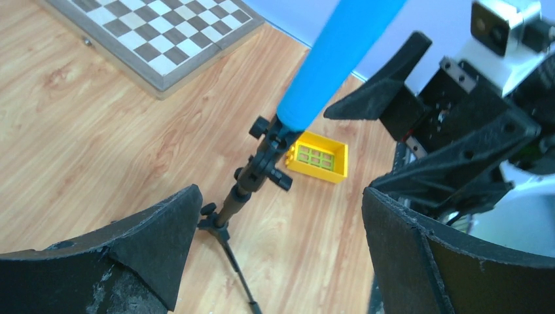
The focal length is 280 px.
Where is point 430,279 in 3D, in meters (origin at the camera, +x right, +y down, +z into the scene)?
(0.043, 0.035, 0.082)

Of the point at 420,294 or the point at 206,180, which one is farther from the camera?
the point at 206,180

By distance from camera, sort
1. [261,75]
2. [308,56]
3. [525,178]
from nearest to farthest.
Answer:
[308,56] → [525,178] → [261,75]

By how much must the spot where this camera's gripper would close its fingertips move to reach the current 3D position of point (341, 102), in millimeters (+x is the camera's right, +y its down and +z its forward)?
(61, -76, 140)

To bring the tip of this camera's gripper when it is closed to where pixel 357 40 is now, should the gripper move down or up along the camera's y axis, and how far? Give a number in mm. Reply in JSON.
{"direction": "up", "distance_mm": 91}

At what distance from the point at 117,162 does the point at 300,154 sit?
27.7 centimetres

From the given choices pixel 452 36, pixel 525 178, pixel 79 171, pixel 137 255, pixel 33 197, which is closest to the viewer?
pixel 137 255

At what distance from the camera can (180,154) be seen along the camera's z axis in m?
0.417

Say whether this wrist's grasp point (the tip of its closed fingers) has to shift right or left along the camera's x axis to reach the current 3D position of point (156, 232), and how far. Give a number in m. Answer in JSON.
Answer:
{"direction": "left", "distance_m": 0.042}

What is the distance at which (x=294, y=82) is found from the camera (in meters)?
0.209

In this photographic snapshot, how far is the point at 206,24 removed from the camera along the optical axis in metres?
0.516

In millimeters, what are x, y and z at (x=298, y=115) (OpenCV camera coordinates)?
(12, -34, 216)

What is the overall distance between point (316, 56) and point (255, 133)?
7.5 cm

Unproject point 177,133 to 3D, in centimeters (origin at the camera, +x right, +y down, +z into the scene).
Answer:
(-16.0, -4.0, 42.9)

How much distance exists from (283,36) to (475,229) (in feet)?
1.847

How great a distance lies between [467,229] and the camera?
548mm

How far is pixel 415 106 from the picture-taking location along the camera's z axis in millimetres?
290

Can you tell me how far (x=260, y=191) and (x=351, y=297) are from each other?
20.5 cm

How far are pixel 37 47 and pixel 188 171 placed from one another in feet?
0.939

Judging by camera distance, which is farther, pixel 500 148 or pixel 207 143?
pixel 207 143

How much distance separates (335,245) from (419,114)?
24.6cm

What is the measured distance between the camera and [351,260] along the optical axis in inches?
17.39

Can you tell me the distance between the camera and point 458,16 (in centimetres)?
55.9

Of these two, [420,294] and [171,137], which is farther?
[171,137]

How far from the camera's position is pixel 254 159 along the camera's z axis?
21.1 cm

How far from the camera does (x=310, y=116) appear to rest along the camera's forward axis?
0.219 metres

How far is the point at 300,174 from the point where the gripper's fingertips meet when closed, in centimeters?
32.9
